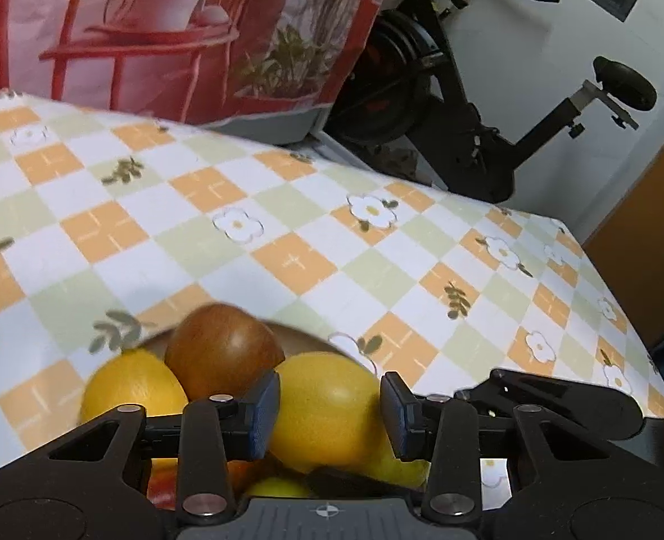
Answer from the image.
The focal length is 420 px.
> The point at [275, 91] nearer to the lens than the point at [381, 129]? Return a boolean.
true
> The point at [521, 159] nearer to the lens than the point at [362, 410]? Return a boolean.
false
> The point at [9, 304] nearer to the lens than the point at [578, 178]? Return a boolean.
true
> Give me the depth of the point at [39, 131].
That's 334 millimetres.
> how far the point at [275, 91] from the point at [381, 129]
Estimated: 446 millimetres.
